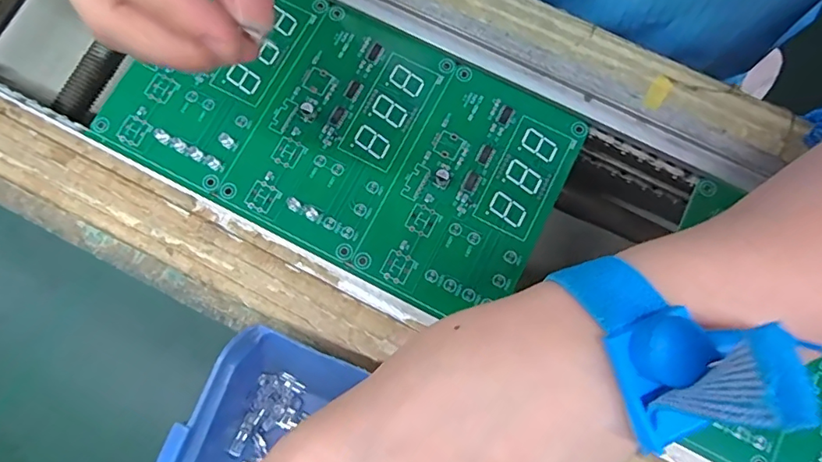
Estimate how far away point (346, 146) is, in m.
0.27
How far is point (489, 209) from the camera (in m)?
0.26
